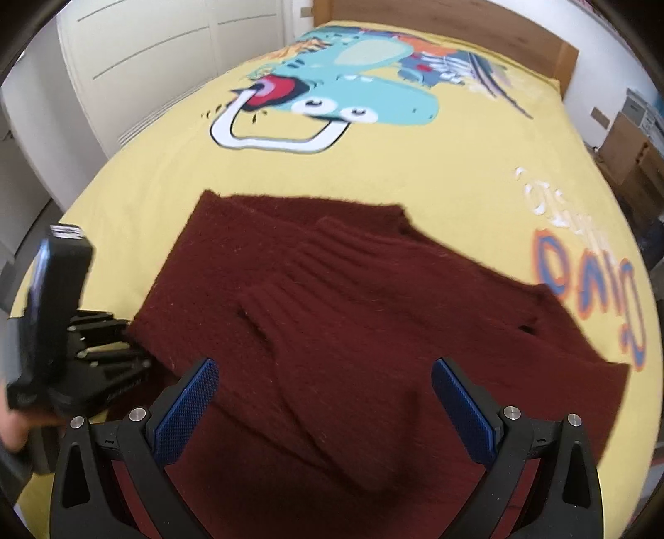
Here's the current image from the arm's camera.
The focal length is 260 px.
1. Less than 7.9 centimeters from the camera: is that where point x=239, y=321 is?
no
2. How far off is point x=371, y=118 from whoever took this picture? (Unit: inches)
14.1 inches
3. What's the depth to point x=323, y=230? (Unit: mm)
211 millimeters
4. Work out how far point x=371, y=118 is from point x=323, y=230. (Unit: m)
0.284 meters
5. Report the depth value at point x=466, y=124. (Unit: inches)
14.9 inches
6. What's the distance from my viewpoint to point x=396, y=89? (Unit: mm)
452 millimeters
